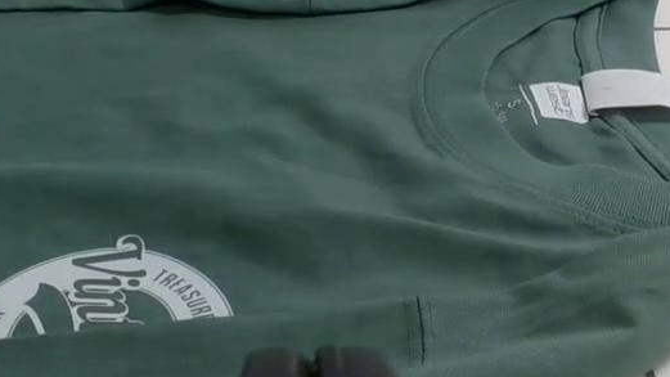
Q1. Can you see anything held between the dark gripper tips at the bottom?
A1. Nothing visibly held

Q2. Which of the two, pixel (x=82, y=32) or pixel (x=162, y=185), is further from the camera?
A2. Pixel (x=82, y=32).

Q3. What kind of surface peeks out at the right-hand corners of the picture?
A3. A white surface

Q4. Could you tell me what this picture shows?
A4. A green T-shirt with a round white printed design and a white neck label is laid out in front of a gripper's dark tips.

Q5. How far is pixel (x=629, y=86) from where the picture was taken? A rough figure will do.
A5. 436 mm.

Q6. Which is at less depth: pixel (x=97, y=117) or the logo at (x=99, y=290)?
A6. The logo at (x=99, y=290).

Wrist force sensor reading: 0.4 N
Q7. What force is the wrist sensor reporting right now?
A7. The wrist force sensor is reporting 0.4 N.

